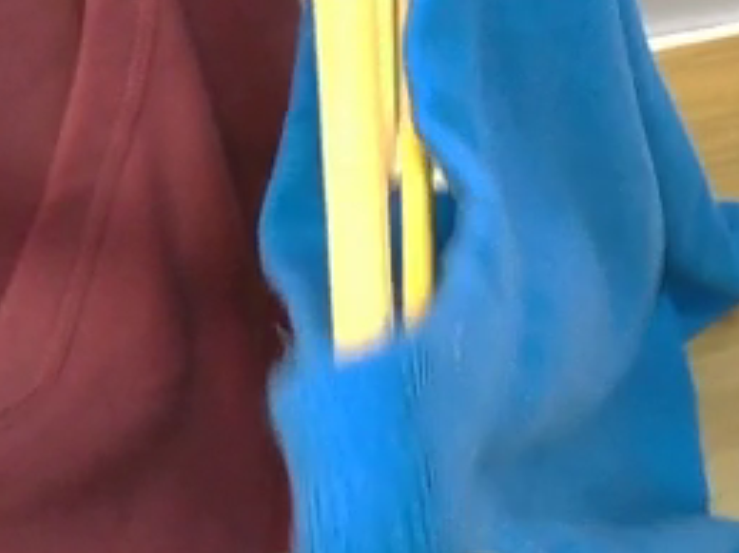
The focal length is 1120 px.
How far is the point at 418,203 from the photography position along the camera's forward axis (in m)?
0.148

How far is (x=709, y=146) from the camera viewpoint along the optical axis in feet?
1.859

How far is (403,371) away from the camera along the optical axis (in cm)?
13.3

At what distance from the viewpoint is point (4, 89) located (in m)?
0.239

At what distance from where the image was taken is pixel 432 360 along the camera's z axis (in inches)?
5.44

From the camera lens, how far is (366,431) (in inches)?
5.04

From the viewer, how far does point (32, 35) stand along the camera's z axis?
244 mm
